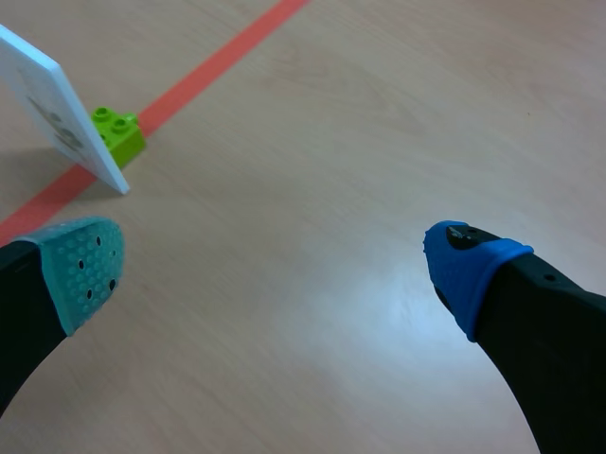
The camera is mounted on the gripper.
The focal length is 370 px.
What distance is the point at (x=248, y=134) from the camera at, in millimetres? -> 267 mm.
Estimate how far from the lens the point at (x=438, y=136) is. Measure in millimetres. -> 276 mm.
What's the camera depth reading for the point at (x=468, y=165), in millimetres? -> 267 mm.
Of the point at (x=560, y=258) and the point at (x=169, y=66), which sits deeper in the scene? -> The point at (x=169, y=66).
